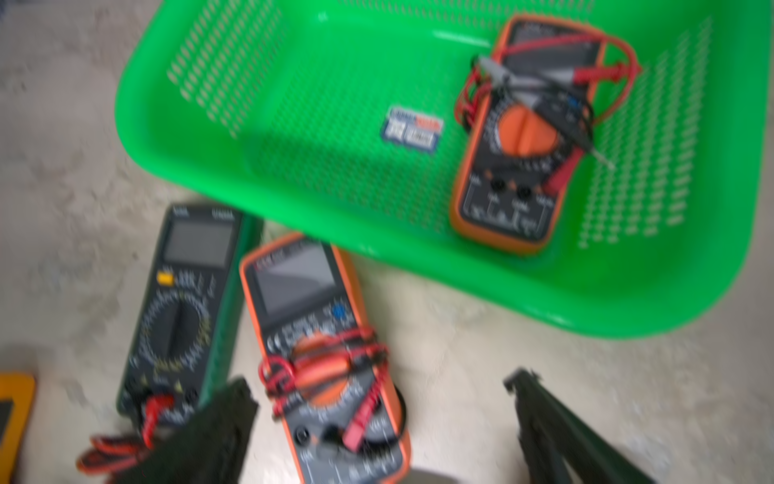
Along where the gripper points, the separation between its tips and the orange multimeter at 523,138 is 147 mm.
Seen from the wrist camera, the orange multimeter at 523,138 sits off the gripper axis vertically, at 61 mm up.
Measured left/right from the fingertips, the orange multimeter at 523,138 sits 102 mm right.
